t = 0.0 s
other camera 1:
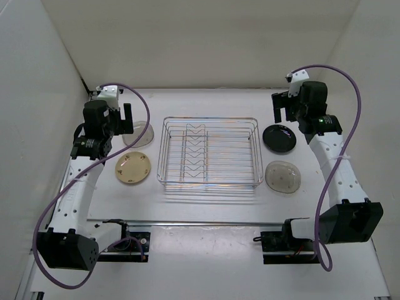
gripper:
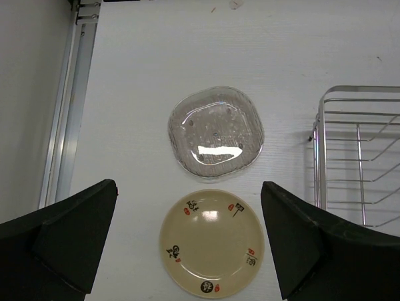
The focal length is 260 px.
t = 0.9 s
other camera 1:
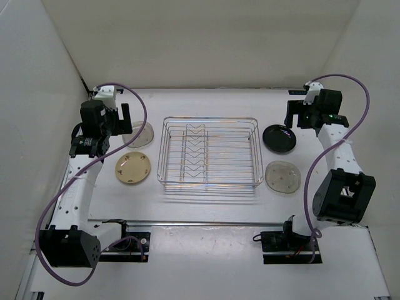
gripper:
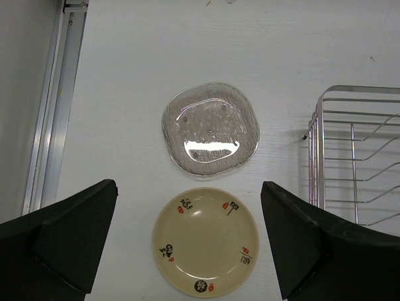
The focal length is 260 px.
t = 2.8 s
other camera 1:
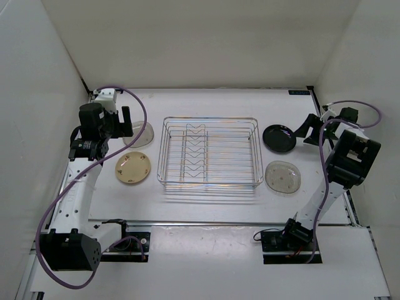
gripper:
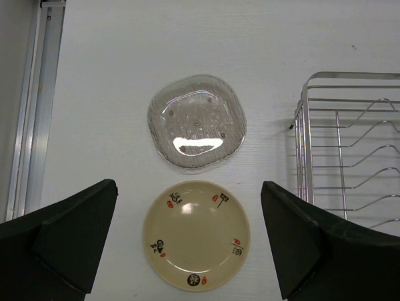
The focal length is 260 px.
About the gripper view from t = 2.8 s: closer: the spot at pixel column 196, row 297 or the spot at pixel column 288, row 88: The spot at pixel column 196, row 297.
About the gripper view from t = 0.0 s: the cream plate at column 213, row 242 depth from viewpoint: 385 millimetres.
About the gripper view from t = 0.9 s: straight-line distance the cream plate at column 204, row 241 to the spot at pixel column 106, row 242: 149 millimetres.
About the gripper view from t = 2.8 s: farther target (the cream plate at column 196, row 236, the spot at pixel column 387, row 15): The spot at pixel column 387, row 15.
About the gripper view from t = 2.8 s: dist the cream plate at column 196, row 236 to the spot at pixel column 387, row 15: 495 millimetres.
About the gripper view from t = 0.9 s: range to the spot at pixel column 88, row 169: 420 millimetres.
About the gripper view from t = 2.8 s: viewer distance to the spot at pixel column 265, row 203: 141 millimetres.
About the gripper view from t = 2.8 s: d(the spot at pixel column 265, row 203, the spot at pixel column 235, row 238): 253 millimetres.
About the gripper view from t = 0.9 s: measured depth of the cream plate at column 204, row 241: 379 millimetres.
